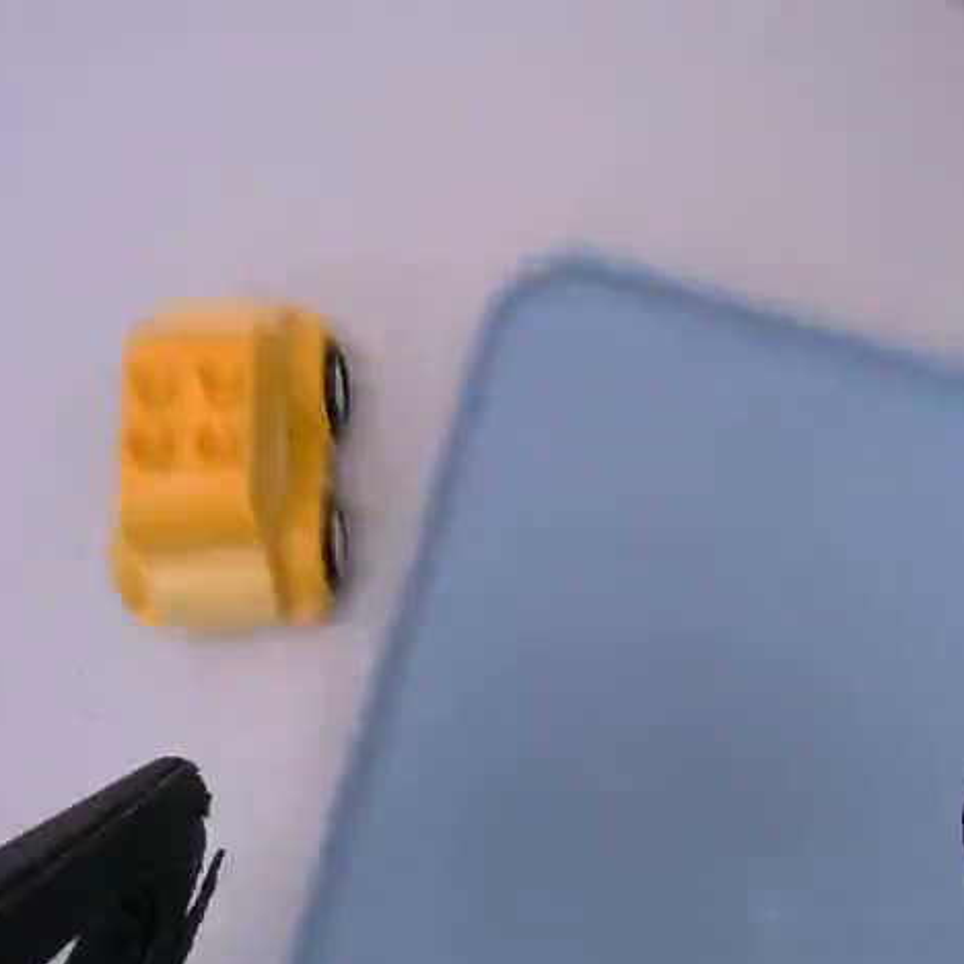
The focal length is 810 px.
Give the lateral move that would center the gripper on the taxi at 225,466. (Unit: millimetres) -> 94 millimetres to the left
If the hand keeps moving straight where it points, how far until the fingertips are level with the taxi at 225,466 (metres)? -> about 0.120 metres
